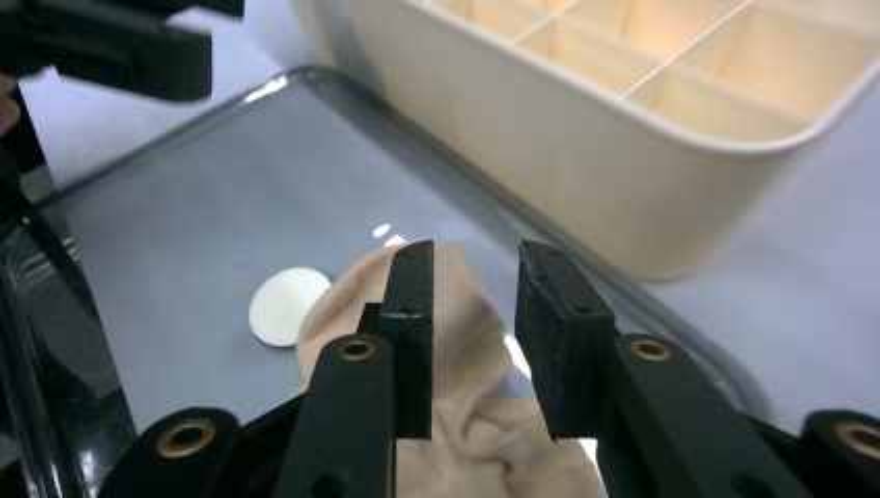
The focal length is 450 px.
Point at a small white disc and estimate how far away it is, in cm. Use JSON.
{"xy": [289, 306], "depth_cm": 18.0}
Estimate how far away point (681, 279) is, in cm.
17.4
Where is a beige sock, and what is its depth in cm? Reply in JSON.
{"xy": [455, 416], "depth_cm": 12.0}
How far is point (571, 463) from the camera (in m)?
0.115
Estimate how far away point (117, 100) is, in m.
0.287
